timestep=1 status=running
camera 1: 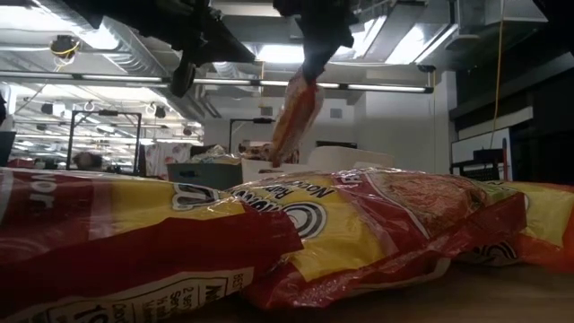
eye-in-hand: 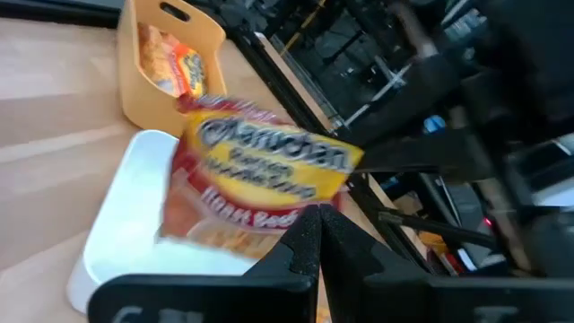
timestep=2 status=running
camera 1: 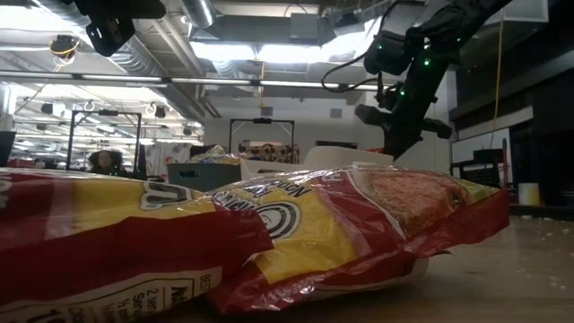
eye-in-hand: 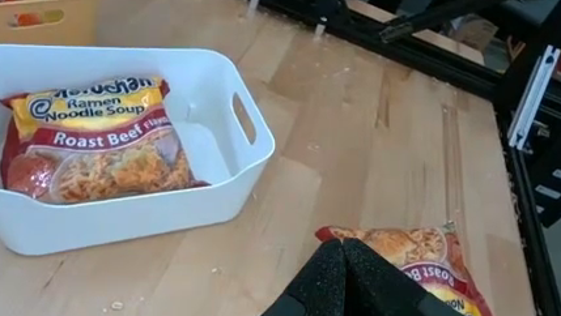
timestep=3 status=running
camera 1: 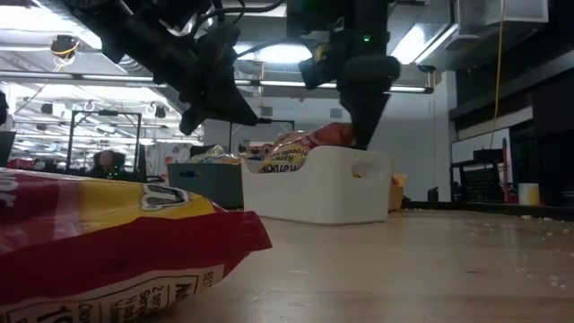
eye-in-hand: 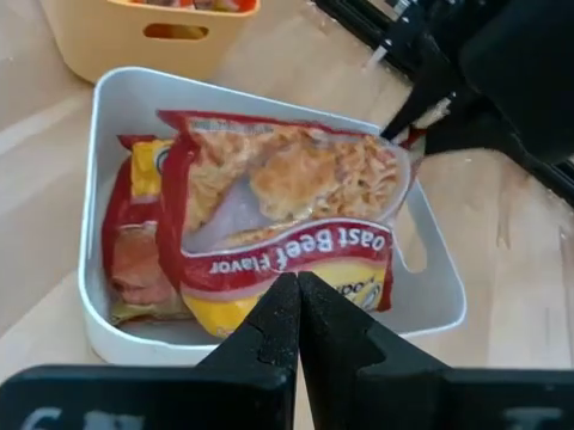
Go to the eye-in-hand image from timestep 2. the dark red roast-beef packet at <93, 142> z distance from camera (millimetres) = 309
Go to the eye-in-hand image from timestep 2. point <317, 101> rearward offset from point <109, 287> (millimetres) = 233
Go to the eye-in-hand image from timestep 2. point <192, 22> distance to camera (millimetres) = 573
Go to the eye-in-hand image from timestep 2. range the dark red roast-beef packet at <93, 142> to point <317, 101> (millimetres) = 290
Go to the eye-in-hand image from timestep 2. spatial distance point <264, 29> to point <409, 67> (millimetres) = 235
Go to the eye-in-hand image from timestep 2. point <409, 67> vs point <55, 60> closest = point <55, 60>
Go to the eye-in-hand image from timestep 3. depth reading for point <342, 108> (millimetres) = 419
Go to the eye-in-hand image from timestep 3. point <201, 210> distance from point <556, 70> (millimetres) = 132
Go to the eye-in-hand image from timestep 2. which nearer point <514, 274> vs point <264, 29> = point <514, 274>
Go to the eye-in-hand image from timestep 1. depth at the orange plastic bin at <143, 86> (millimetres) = 286
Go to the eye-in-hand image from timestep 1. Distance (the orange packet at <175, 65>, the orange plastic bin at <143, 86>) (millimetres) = 107
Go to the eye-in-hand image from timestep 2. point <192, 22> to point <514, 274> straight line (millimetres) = 488
